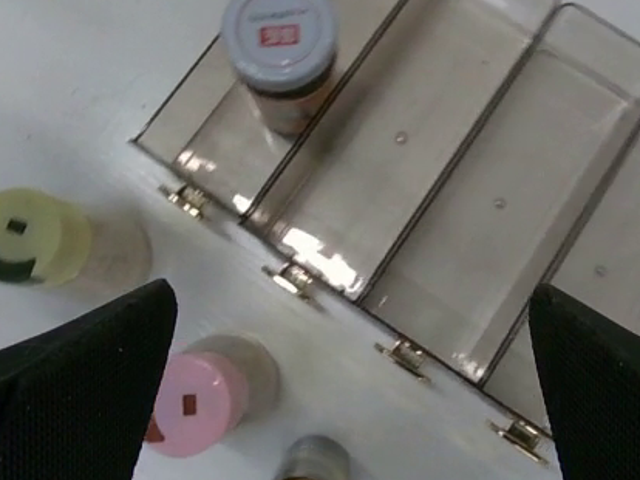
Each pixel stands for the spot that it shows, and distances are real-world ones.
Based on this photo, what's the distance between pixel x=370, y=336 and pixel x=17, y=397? I get 31.3 centimetres.
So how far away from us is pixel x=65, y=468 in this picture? The camera is 10.3 centimetres from pixel x=65, y=468.
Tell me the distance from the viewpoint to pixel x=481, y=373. I'd estimate 38.2 centimetres.
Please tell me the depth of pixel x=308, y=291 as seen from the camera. Somewhere near 39.8 centimetres.
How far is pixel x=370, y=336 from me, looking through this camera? The depth is 39.1 centimetres.
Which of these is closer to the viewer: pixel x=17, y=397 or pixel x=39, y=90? Pixel x=17, y=397 is closest.
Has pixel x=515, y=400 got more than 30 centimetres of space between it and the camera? yes
